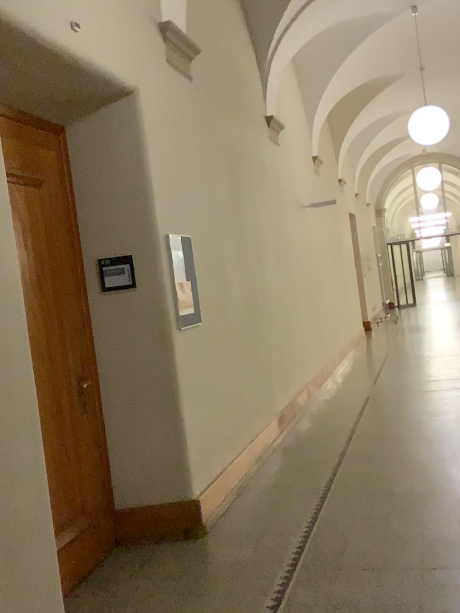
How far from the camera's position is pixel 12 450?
271 centimetres

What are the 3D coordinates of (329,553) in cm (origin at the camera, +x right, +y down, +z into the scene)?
(52, 129, 396)

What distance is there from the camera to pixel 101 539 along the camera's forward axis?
4361 mm

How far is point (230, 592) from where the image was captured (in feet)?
12.0

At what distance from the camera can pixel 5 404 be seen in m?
2.70

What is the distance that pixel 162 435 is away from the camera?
14.8 feet

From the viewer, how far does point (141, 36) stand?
15.2ft

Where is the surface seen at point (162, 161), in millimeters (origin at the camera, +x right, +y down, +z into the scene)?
(-422, -905, 4705)

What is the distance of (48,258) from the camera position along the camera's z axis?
4.16m

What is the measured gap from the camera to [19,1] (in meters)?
3.17

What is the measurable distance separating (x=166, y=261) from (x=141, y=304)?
30 centimetres

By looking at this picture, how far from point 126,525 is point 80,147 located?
2.26 m

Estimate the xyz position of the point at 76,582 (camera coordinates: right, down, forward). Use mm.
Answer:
(-793, 1428, 3898)

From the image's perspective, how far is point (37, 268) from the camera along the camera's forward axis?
4.06 metres
